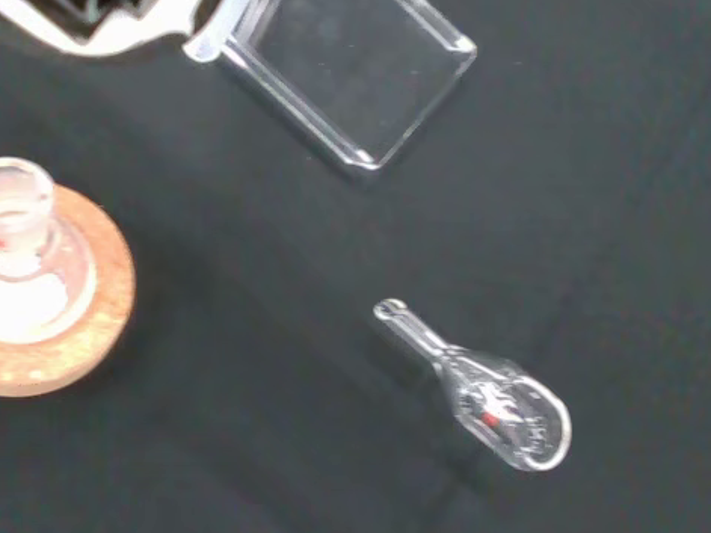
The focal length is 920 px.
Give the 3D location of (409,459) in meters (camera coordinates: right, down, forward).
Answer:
(0.024, 0.085, 0.403)

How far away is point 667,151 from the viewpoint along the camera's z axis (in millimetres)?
514

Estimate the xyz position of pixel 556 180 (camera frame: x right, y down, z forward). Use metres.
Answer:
(0.103, -0.044, 0.479)

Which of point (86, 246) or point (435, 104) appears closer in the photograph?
point (86, 246)

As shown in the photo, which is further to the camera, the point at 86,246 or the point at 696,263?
the point at 696,263

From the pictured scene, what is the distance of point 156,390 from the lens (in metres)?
0.370

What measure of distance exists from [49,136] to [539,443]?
0.828ft

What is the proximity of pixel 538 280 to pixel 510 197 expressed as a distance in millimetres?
44

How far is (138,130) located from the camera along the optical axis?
40.0 cm

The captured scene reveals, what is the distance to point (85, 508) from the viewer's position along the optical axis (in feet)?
1.141

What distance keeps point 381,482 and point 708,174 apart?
0.265 meters

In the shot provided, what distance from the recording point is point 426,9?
479mm

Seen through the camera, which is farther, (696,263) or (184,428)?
(696,263)

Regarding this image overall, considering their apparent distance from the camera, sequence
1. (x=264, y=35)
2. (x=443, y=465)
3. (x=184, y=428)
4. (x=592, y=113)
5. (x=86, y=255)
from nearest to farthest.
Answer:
(x=86, y=255), (x=184, y=428), (x=443, y=465), (x=264, y=35), (x=592, y=113)

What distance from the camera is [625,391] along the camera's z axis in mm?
457

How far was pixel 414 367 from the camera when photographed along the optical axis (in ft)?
1.368

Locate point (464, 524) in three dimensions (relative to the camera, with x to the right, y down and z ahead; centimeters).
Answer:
(4.8, 11.4, 40.4)

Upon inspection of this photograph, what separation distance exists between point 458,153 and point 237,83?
0.375 ft

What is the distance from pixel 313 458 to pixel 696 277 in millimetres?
238

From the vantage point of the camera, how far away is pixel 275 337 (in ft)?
1.300

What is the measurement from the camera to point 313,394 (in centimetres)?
39.5

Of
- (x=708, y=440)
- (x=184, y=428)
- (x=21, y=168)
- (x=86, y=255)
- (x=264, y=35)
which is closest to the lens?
(x=21, y=168)

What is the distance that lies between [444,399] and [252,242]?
0.368 feet
